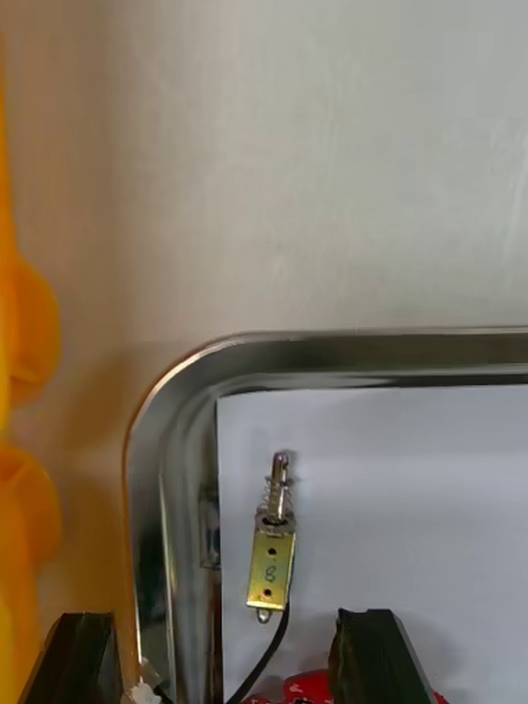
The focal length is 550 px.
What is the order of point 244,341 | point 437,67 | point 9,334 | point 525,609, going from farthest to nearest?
point 525,609
point 437,67
point 244,341
point 9,334

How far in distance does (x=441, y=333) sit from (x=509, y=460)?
0.070 metres

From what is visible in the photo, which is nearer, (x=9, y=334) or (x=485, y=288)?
(x=9, y=334)

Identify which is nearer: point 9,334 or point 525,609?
point 9,334

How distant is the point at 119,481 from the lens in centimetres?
17.9

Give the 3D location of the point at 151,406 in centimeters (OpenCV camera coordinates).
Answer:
(-3.1, 1.5, 14.7)

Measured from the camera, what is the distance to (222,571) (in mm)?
187

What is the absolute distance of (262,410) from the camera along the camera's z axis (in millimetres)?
179

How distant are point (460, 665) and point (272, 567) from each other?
9.1cm

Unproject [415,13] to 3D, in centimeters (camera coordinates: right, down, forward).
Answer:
(4.4, -9.9, 16.4)

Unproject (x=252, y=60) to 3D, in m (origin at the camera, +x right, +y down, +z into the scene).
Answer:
(-0.003, -0.085, 0.161)

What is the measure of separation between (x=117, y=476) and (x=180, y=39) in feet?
0.445

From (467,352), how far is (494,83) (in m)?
0.084

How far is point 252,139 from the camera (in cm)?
16.5

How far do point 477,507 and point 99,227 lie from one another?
158 mm

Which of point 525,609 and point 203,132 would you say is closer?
point 203,132

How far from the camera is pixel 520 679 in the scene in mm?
209

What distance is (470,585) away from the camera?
19.9 centimetres

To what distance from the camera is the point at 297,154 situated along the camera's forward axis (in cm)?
16.7

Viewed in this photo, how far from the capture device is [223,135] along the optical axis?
16.4cm

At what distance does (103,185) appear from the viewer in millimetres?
163

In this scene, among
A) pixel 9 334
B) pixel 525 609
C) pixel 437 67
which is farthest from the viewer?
pixel 525 609
